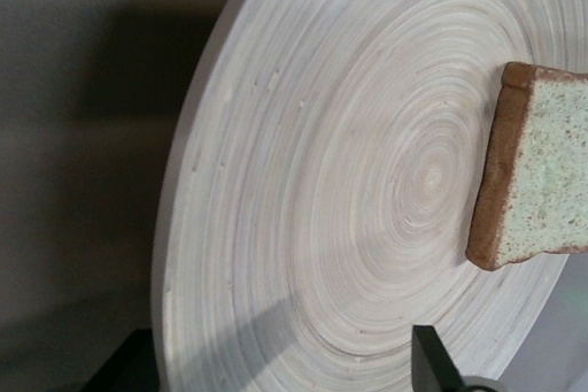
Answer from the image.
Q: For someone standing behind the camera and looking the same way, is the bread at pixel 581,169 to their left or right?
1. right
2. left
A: 1
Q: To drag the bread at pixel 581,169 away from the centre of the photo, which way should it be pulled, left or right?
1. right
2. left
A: 1
